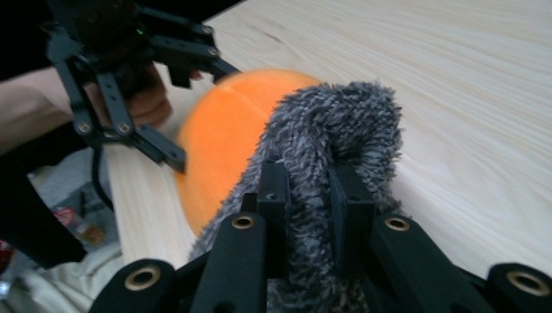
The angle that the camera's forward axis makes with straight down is 44 deg.
